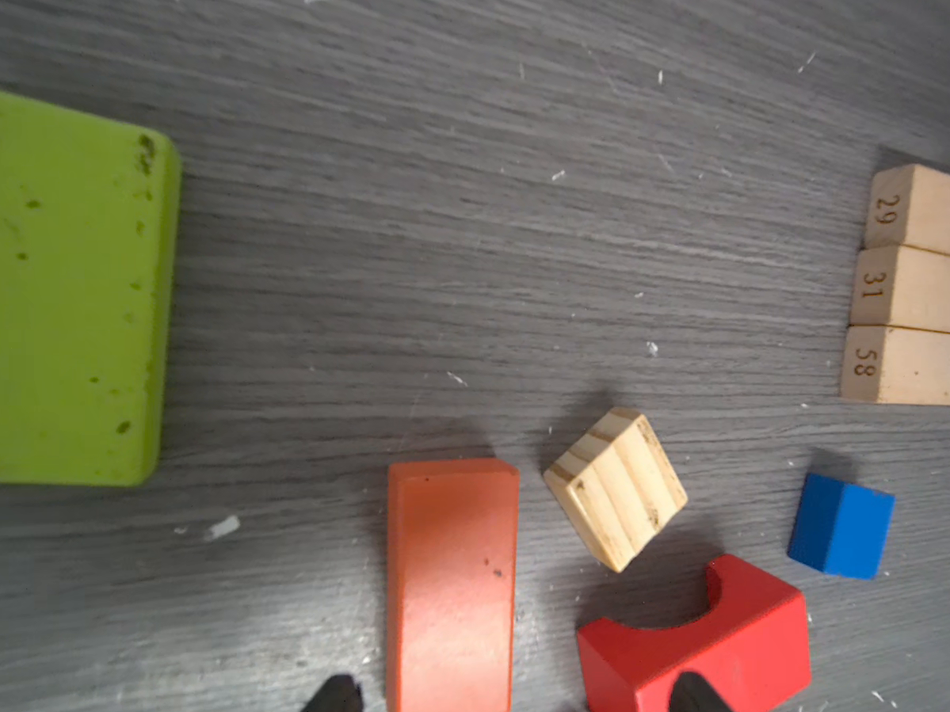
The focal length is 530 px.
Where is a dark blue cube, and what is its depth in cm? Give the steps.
Pixel: (841, 525)
Opposite edges: (796, 517), (886, 540)
Apparent size = sqrt((886 - 796)**2 + (540 - 517)**2) = 93 px
Physical size ~ 3.1 cm
Distance = focal length * physical size / apparent size = 530 * 3.1 / 93 = 17.7 cm
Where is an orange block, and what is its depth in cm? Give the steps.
Pixel: (448, 600)
Opposite edges: (387, 599), (514, 600)
Apparent size = sqrt((514 - 387)**2 + (600 - 599)**2) = 127 px
Physical size ~ 3.1 cm
Distance = focal length * physical size / apparent size = 530 * 3.1 / 127 = 12.9 cm
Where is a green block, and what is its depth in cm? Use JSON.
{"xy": [52, 287], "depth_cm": 9.0}
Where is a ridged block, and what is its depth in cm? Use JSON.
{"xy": [615, 489], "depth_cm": 14.1}
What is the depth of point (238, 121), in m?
0.11
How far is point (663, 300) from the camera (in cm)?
15.7
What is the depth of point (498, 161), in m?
0.13
